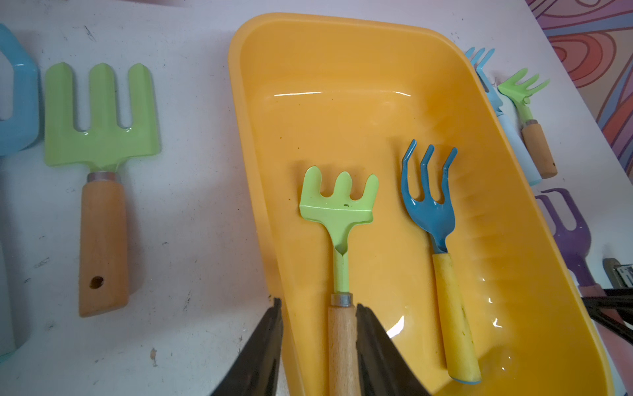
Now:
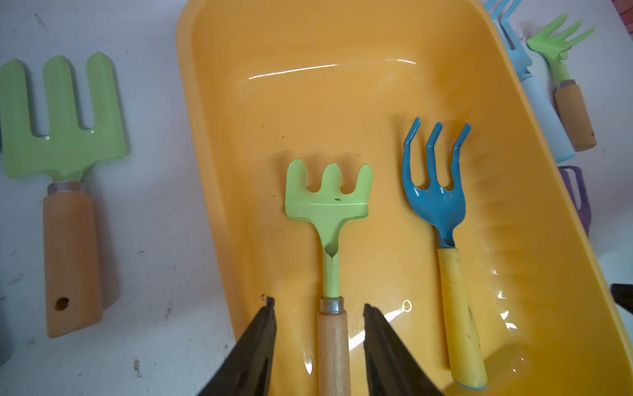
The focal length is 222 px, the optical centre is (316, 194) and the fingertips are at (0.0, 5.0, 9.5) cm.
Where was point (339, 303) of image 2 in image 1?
[349, 297]
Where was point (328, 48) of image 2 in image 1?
[339, 76]
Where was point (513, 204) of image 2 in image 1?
[495, 216]
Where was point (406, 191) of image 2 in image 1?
[405, 202]
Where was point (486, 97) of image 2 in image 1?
[469, 126]
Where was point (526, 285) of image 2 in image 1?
[510, 289]
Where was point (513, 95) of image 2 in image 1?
[491, 125]
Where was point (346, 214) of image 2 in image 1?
[354, 218]
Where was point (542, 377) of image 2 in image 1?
[528, 374]
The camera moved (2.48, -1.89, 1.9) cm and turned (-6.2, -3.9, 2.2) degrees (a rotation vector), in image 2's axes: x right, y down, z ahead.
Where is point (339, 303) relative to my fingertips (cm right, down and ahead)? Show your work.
Match in image 1: (349, 297)
Lens distortion: small
With the camera's turn undone = (349, 297) rotated by (6.2, 3.9, -2.2) degrees = (366, 269)
Parallax in y = 269 - 303 = -34 px
Pixels from centre = 269 - 194 = 75 px
Depth = (focal length · move down - pixels from centre · move ahead) / parallax = (222 · (-1.89) - 75 · 1.9) / (-34) = (-419.58 - 142.5) / (-34) = -562.08 / (-34) = 16.5 cm
Right of the camera ≈ 1.7 cm
Down from the camera ≈ 7.6 cm
From the fingertips = (right, down, depth) - fingertips = (1.7, 7.6, 16.5) - (0.0, 5.0, 9.5) = (1.7, 2.6, 7.0) cm
Between the fingers? no
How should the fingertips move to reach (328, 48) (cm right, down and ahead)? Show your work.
Match in image 1: (339, 76)
Lens distortion: small
With the camera's turn undone = (339, 76) rotated by (6.2, 3.9, -2.2) degrees = (351, 41)
Parallax in x = 351 - 328 = 23 px
Pixels from centre = 351 - 316 = 35 px
Depth = (focal length · move right - pixels from centre · move ahead) / parallax = (222 · 2.48 - 35 · 1.9) / 23 = (550.56 - 66.5) / 23 = 484.06 / 23 = 21.0 cm
Right of the camera ≈ 1.1 cm
Down from the camera ≈ -13.0 cm
From the fingertips = (right, down, depth) - fingertips = (1.1, -13.0, 21.0) - (0.0, 5.0, 9.5) = (1.1, -18.0, 11.5) cm
Between the fingers? no
